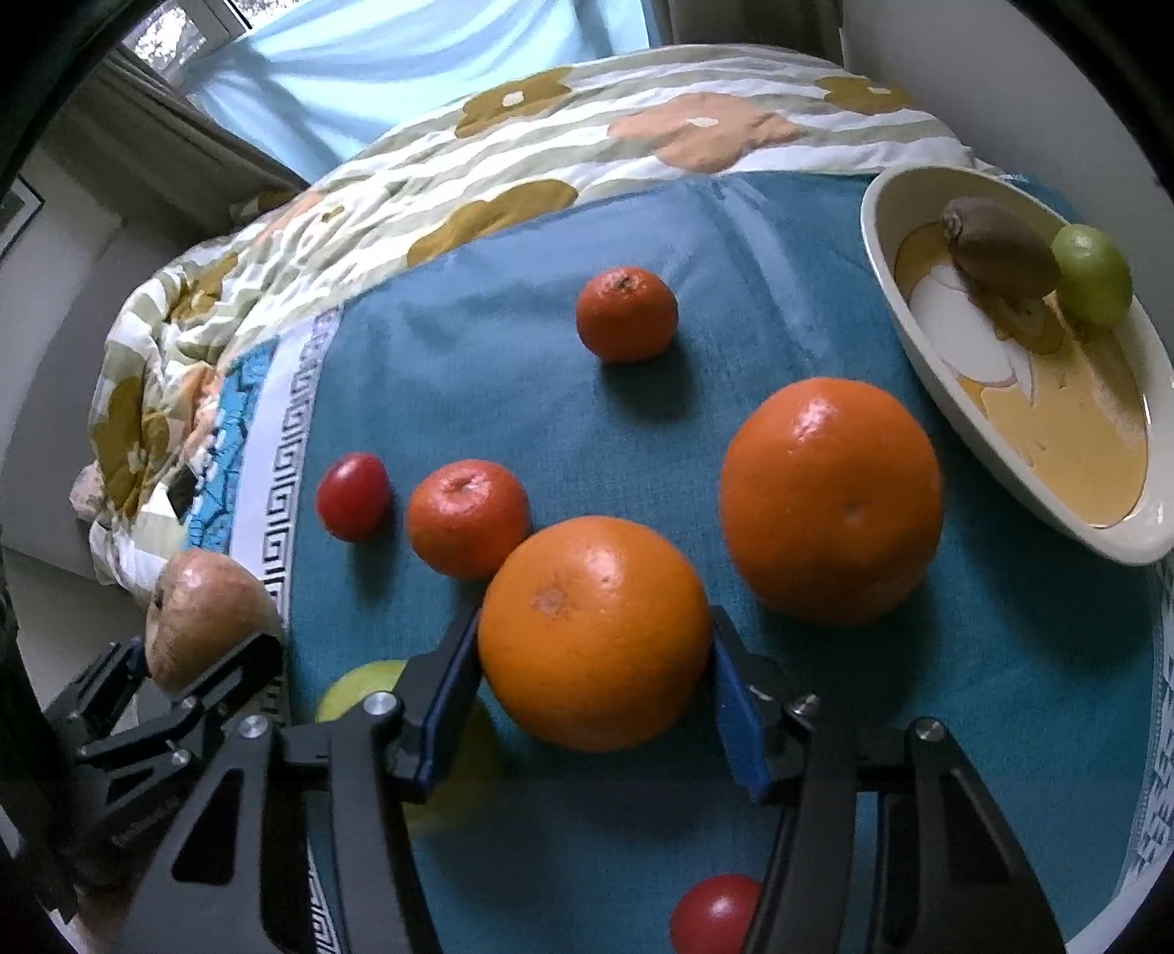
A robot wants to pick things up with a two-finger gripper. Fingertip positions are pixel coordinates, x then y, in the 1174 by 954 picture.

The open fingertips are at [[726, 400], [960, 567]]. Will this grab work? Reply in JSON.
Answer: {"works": true}

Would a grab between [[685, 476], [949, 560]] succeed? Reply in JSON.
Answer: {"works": true}

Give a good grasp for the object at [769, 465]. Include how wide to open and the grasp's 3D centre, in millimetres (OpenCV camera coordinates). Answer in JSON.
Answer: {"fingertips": [[712, 425], [925, 618]], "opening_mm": 82, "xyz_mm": [62, 5, 107]}

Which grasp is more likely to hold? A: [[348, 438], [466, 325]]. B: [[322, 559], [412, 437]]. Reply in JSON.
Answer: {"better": "B", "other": "misses"}

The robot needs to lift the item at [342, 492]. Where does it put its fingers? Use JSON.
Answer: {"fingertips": [[338, 567], [394, 440]]}

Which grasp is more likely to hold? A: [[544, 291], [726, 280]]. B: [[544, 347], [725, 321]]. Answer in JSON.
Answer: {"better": "B", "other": "slips"}

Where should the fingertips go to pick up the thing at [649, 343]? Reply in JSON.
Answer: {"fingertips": [[529, 358], [736, 308]]}

